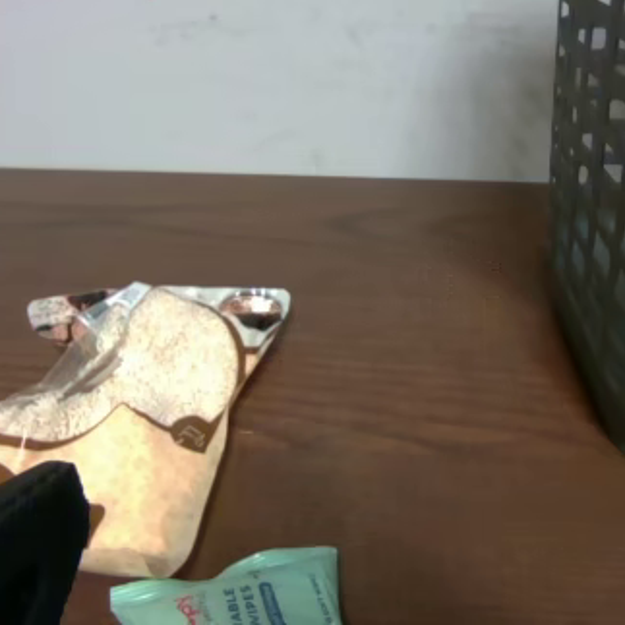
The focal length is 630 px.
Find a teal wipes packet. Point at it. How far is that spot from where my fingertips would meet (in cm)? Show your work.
Where the fingertips would meet: at (375, 501), depth: about 9.5 cm
Teal wipes packet: at (275, 589), depth: about 22.6 cm
Forward = object depth - fingertip depth = 22.6 - 9.5 = 13.1 cm
Right of the fingertips: about -3.7 cm
Down from the fingertips: about 7.8 cm
Distance = sqrt(forward^2 + right^2 + down^2) = sqrt(13.1^2 + (-3.7)^2 + 7.8^2) = 15.7 cm
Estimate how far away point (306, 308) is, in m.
0.43
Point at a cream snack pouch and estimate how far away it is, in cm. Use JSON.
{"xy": [120, 415], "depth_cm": 30.9}
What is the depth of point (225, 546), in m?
0.27
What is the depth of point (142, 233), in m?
0.52
